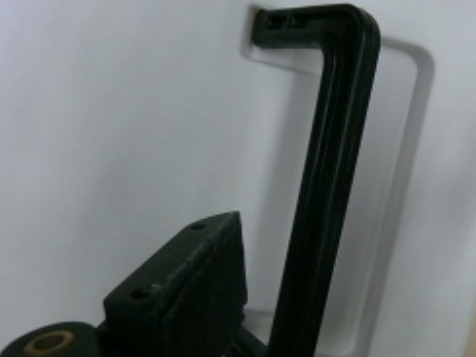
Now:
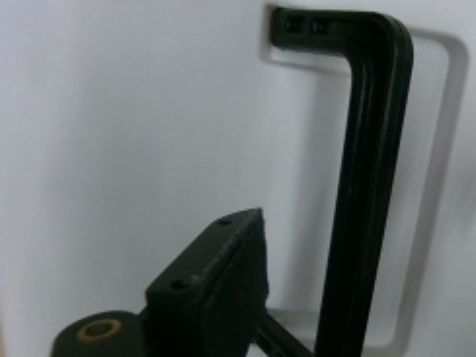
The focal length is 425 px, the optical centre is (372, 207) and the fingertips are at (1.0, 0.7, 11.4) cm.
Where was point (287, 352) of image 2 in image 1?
[243, 348]
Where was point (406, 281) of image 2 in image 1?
[369, 288]
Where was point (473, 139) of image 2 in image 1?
[436, 148]
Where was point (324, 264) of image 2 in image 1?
[282, 265]
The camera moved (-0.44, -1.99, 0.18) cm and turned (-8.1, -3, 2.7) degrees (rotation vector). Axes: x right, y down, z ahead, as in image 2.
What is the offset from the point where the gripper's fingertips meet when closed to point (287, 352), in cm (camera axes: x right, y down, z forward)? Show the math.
Same point in image 1: (243, 348)
Lens distortion: small
Without the rotation = (243, 348) rotated by (8.1, 3, -2.7) degrees = (276, 287)
Parallax in y = 287 - 352 = -65 px
Pixels from centre = 287 - 207 = 80 px
Depth = (focal length · move down - pixels from centre · move ahead) / parallax = (425 · (-1.99) - 80 · 0.18) / (-65) = (-845.75 - 14.4) / (-65) = -860.15 / (-65) = 13.2 cm
Right of the camera = (x - centre x) · depth / focal length = (287 - 372) · 13.2 / 425 = -2.6 cm
Down from the camera = (y - centre y) · depth / focal length = (352 - 207) · 13.2 / 425 = 4.5 cm
From the fingertips = (right, down, depth) - fingertips = (-2.6, 4.5, 13.2) - (1.0, 0.7, 11.4) = (-3.6, 3.8, 1.8) cm
Would the fingertips close on that exact spot? no
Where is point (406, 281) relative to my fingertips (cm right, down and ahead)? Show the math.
Same point in image 1: (369, 288)
Lens distortion: small
Without the rotation = (369, 288) rotated by (8.1, 3, -2.7) degrees = (394, 227)
Parallax in y = 227 - 281 = -54 px
Pixels from centre = 227 - 207 = 20 px
Depth = (focal length · move down - pixels from centre · move ahead) / parallax = (425 · (-1.99) - 20 · 0.18) / (-54) = (-845.75 - 3.6) / (-54) = -849.35 / (-54) = 15.7 cm
Right of the camera = (x - centre x) · depth / focal length = (406 - 372) · 15.7 / 425 = 1.3 cm
Down from the camera = (y - centre y) · depth / focal length = (281 - 207) · 15.7 / 425 = 2.7 cm
From the fingertips = (right, down, depth) - fingertips = (1.3, 2.7, 15.7) - (1.0, 0.7, 11.4) = (0.3, 2.0, 4.3) cm
Would the fingertips close on that exact spot? no
